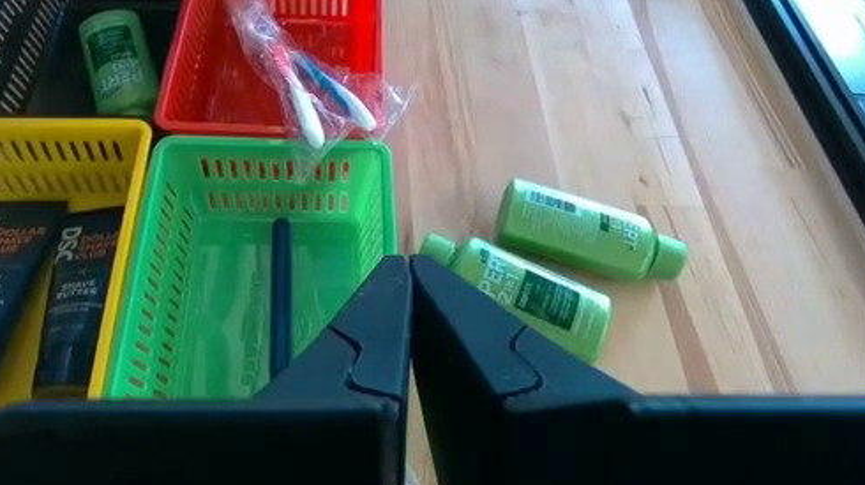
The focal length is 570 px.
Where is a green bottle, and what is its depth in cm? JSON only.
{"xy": [551, 302], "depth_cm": 27.8}
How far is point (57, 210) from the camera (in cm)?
30.4
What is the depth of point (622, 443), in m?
0.036
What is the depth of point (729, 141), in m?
0.371
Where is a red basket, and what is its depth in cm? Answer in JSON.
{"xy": [218, 99], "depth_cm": 36.2}
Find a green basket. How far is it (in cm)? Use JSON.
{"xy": [191, 344], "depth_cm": 27.9}
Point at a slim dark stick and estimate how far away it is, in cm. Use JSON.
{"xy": [281, 228], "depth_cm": 30.8}
